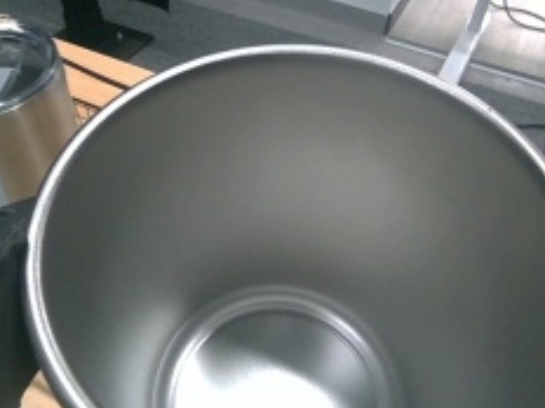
Looking at this photo, what's the depth of the empty steel cup @ (306, 259)? around 12.2 centimeters
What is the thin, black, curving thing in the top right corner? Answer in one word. Cable
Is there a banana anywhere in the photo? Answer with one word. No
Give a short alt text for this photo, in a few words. Looking down into an empty metal container
camera to the spot at pixel (38, 113) distance pls around 25.9 centimeters
Along the viewing direction, how far away is the spot at pixel (22, 134)? around 25.6 centimeters
